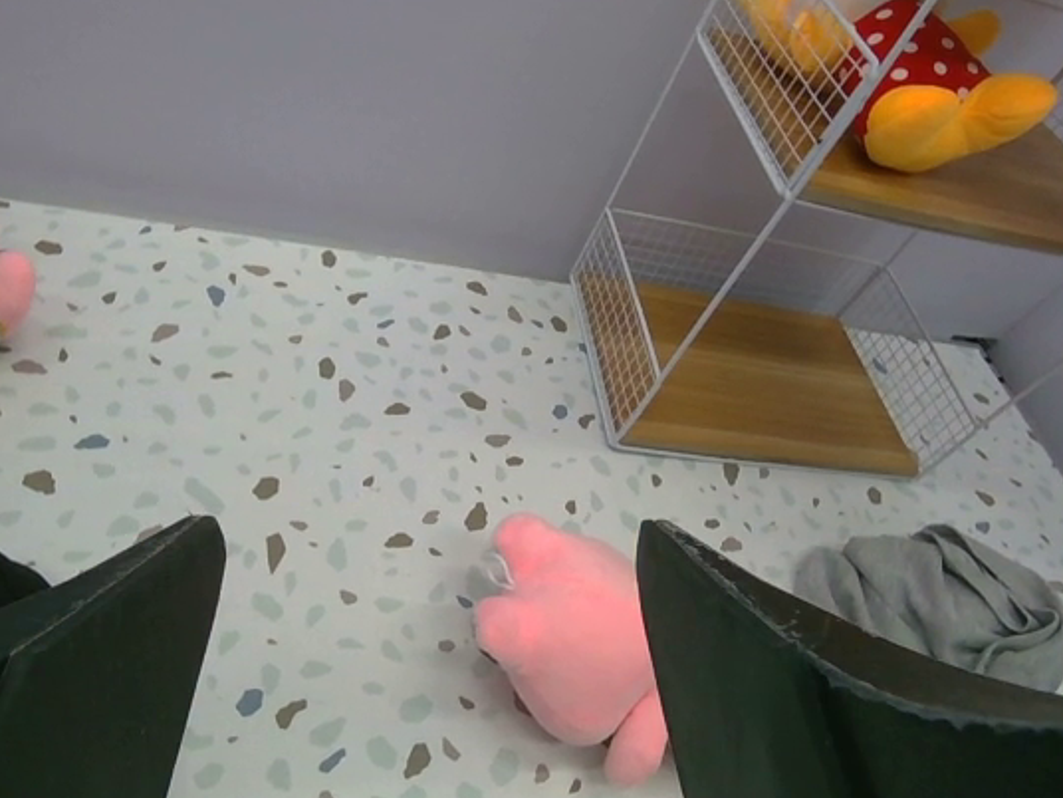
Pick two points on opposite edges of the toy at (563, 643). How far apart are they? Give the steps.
Real size ≈ 12.4 cm
Edges: (538, 518), (584, 746)
Apparent size = sqrt((584 - 538)^2 + (746 - 518)^2) = 233 px
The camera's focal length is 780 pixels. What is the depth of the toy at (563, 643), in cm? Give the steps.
Distance = focal length * real size / apparent size = 780 * 12.4 / 233 = 41.5 cm
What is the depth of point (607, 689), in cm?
40.5
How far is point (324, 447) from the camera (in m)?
0.525
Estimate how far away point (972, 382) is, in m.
0.813
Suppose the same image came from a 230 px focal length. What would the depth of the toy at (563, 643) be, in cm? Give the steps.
Distance = focal length * real size / apparent size = 230 * 12.4 / 233 = 12.2 cm
